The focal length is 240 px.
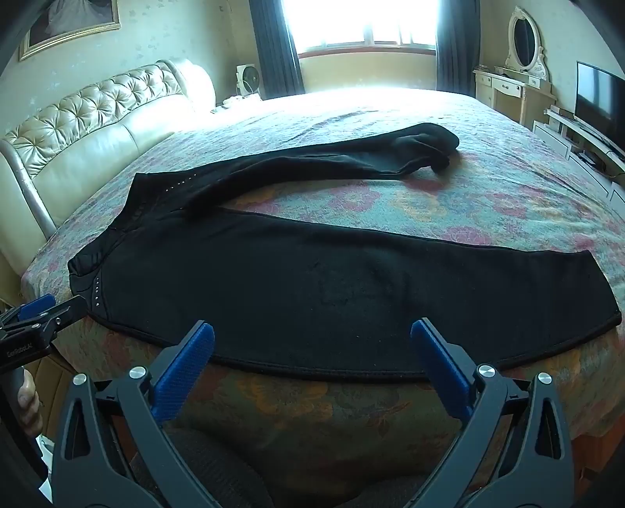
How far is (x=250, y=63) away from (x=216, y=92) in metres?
0.849

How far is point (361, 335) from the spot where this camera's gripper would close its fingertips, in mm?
82

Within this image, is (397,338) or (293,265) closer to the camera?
(397,338)

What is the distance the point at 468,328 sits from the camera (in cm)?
17.5

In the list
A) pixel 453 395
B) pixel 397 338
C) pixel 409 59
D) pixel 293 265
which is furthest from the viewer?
pixel 409 59

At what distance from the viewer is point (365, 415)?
0.147m

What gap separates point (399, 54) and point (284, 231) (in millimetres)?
3248

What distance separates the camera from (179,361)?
0.076m

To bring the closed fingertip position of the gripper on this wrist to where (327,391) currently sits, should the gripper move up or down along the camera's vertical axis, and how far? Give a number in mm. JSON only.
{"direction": "down", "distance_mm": 71}

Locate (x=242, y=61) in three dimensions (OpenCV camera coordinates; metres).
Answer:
(-0.920, -2.487, 2.283)

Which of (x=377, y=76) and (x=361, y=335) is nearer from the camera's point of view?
(x=361, y=335)

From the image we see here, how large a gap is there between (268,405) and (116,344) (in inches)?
8.43

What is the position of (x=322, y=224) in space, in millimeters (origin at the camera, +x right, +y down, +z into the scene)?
(11, -36, 303)

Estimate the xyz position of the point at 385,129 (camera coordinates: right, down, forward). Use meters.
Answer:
(0.198, -0.339, 0.579)

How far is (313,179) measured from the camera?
40.2 centimetres

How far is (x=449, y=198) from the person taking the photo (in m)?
0.315

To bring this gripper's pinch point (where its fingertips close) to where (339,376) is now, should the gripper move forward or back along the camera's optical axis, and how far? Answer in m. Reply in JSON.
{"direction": "forward", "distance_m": 0.040}

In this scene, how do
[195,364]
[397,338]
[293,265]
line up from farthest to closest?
[293,265], [397,338], [195,364]

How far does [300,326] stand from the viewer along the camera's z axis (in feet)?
0.684

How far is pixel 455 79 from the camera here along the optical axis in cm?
193.0

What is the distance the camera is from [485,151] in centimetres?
43.3

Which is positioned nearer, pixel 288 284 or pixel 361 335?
pixel 361 335

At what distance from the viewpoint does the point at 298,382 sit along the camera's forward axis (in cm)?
17.4

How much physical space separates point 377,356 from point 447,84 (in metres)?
3.221

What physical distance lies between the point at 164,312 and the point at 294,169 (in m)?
0.303

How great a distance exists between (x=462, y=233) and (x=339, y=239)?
0.160m

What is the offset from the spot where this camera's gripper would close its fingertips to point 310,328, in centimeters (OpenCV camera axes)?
(-0.4, 3.0, 7.7)
